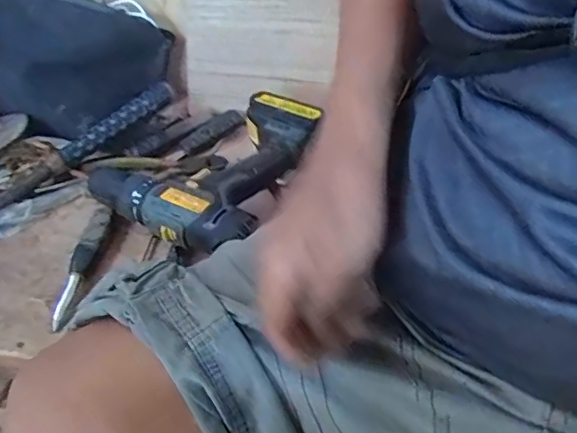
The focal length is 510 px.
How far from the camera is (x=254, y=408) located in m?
0.340

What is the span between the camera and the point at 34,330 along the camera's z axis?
18.10 inches

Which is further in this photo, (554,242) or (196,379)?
(196,379)

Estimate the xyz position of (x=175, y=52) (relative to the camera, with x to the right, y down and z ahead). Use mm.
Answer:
(-150, -217, 666)

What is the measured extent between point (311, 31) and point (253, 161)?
0.645 feet

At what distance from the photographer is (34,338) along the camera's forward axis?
1.494ft

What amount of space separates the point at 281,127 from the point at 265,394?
0.303 m

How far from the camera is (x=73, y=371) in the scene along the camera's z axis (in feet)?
1.093

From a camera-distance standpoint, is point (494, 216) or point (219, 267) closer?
point (494, 216)

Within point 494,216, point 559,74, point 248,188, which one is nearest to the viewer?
point 559,74

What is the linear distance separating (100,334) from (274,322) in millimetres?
149

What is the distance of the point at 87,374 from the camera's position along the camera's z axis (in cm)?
33.1

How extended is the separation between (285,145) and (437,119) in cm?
28.4

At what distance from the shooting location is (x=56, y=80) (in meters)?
0.619

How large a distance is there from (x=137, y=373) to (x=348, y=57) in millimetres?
245

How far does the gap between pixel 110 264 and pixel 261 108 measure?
237 mm

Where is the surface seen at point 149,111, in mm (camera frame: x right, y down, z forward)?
(-175, -132, 630)

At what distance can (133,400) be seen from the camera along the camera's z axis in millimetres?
330

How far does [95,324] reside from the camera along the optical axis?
36.2cm

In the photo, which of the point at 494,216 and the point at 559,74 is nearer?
the point at 559,74

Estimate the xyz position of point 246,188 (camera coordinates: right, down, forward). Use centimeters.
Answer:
(-4.3, -2.9, 52.3)

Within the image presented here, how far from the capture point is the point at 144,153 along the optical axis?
0.611 metres

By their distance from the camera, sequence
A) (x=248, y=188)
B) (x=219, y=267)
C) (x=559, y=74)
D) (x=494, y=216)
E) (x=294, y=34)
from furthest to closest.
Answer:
(x=294, y=34), (x=248, y=188), (x=219, y=267), (x=494, y=216), (x=559, y=74)
